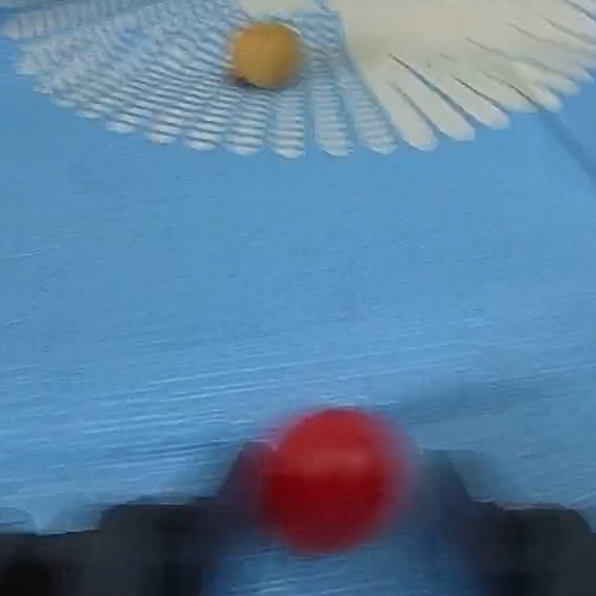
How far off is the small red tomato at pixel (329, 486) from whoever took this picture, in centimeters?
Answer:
It's 12.7 centimeters away.
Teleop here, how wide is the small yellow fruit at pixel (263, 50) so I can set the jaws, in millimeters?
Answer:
Somewhere near 27 millimeters.
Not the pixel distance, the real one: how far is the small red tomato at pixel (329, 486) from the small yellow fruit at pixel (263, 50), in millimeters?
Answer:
I get 192 millimeters.
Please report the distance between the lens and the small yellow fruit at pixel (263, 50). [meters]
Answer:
It's about 0.277 meters away.
